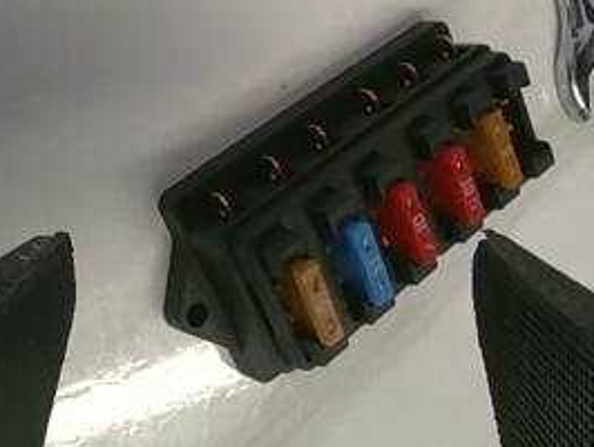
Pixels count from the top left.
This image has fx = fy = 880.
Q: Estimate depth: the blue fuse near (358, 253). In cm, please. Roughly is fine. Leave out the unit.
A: 19
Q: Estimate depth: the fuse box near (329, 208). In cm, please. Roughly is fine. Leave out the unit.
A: 19
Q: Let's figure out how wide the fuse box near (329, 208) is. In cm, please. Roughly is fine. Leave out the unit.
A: 5
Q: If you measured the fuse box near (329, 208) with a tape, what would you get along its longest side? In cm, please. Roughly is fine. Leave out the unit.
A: 10
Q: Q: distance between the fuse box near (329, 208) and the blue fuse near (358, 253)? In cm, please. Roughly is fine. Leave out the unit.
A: 1
